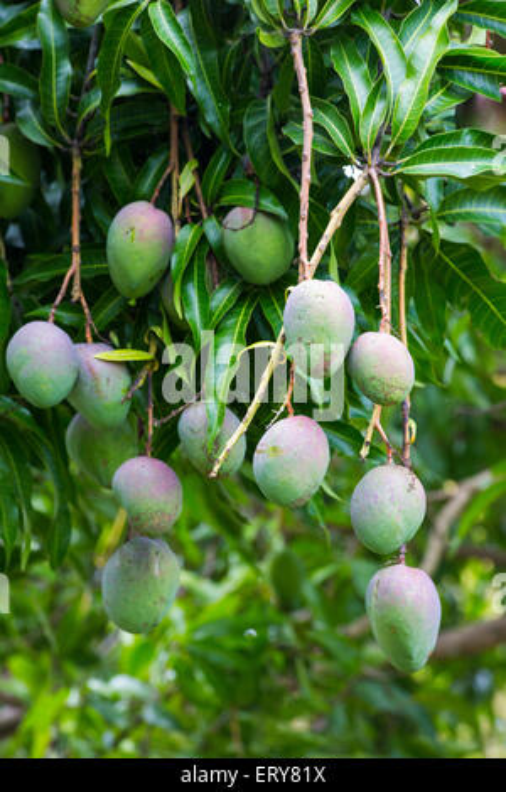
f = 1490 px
### Looking at this photo, what's the depth of the mango at (403, 615)?
4.5 ft.

### Can you tell if the long thin stem at (282, 332) is closer to the camera than the mango leaf at (196, 294)? Write 1 for yes and 0 for no.
1

### Quick check: how far is the point at (218, 315) from the long thin stem at (282, 332)?
0.7 ft.

### Distance of the point at (294, 433) from the lens?
4.4 ft.

### Can you tell me whether the point at (402, 654) or the point at (213, 226) is closer to the camera?
The point at (402, 654).

### Camera-to-point at (218, 315) range?
5.1 ft.

